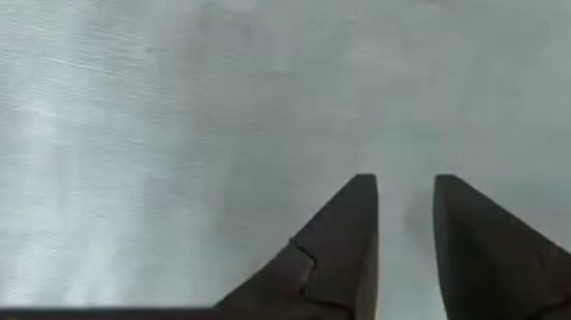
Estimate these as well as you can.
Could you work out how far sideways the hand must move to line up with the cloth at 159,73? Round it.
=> Left by 5 centimetres.
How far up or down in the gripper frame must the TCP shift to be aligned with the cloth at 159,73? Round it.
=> Up by 2 centimetres.
